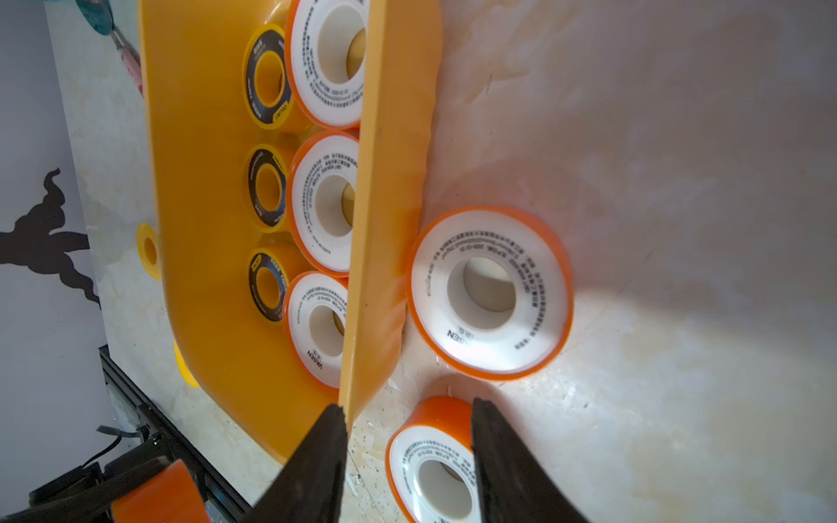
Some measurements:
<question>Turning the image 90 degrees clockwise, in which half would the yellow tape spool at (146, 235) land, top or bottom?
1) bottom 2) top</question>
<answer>2) top</answer>
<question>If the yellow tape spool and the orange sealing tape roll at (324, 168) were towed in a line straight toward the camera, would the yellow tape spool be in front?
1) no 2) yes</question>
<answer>1) no</answer>
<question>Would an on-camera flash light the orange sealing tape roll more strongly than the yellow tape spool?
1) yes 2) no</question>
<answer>1) yes</answer>
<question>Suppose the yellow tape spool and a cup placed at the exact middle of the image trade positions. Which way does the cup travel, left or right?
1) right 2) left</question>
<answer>2) left</answer>
